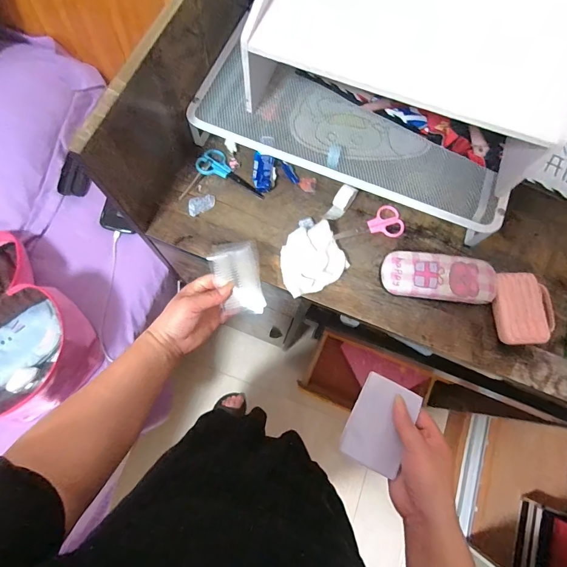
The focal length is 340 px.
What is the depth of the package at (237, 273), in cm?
45.9
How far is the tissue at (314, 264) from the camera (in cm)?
49.6
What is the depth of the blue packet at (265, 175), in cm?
53.6
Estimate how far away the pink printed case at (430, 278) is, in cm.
48.5
